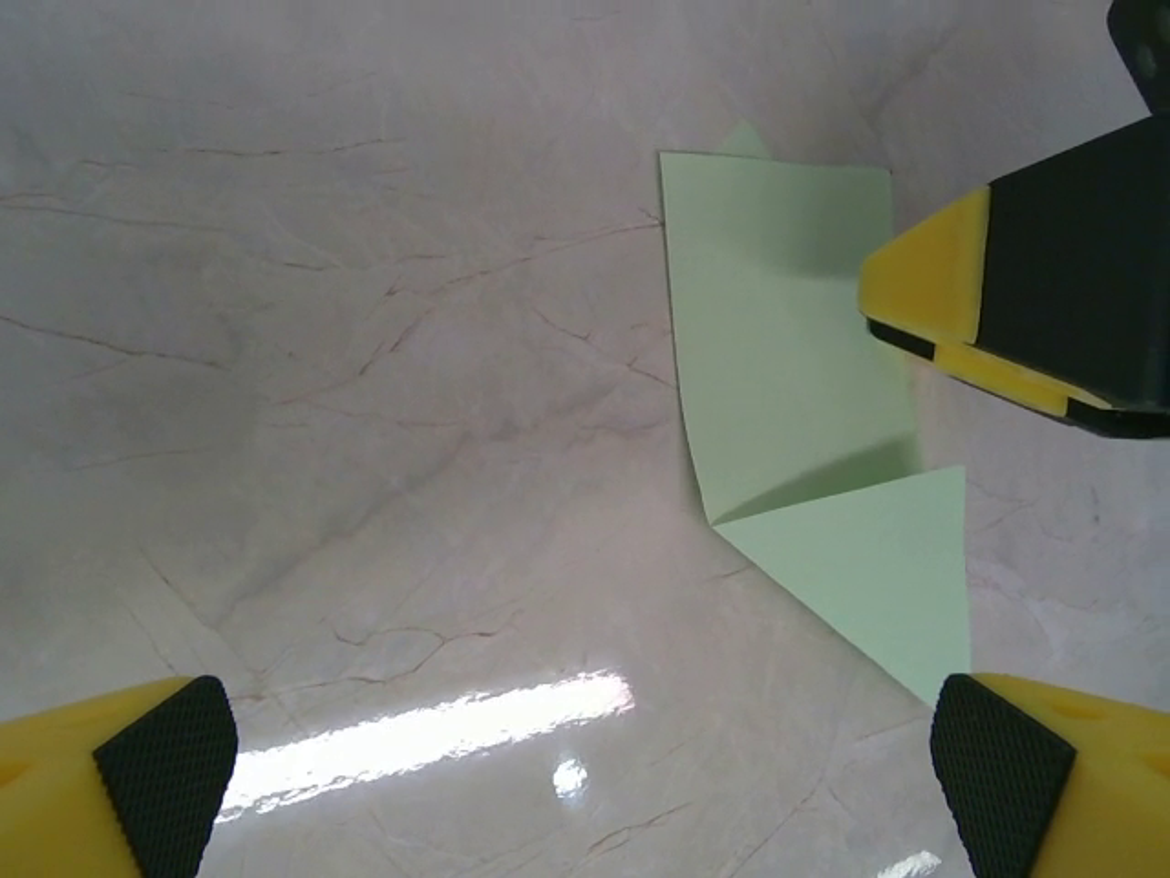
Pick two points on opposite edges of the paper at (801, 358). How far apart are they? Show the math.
True size ≈ 17.1 cm
Opposite edges: (747, 135), (875, 661)
Size in pixels = √((875 − 747)² + (661 − 135)²) = 541 px
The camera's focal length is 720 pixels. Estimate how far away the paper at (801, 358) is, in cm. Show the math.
Depth = focal length × true size ÷ size in pixels = 720 × 17.1 ÷ 541 = 22.8 cm
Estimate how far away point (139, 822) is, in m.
0.076
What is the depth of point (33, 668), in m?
0.128
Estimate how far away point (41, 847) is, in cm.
6.3
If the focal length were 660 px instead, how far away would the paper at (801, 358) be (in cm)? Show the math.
Depth = focal length × true size ÷ size in pixels = 660 × 17.1 ÷ 541 = 20.9 cm
